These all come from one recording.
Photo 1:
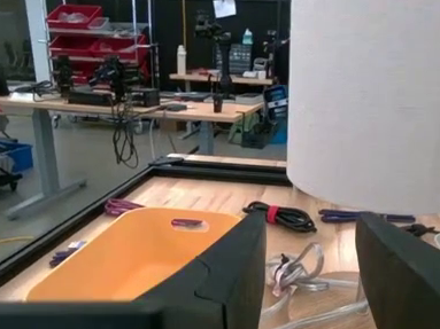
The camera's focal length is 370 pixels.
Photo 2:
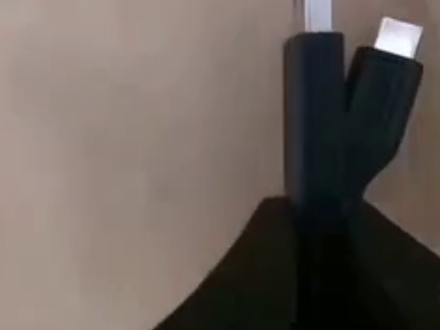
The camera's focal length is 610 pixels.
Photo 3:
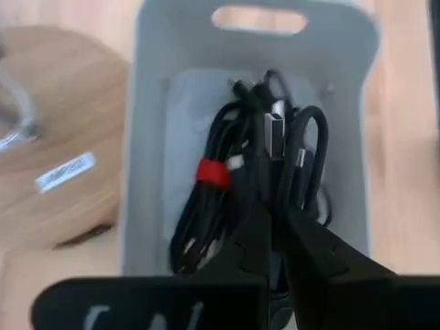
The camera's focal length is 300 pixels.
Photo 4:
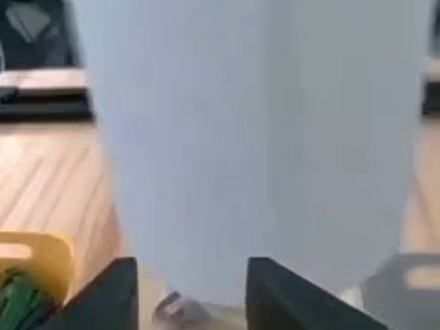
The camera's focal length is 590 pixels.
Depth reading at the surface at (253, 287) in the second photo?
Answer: Around 7.2 centimetres
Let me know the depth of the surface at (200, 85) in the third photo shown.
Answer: Around 23.1 centimetres
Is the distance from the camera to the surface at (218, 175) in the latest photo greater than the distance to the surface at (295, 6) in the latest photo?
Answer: Yes
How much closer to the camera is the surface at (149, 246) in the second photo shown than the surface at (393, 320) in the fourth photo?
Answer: 35.2 centimetres
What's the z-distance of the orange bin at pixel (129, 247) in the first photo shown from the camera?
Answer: Around 45.5 centimetres
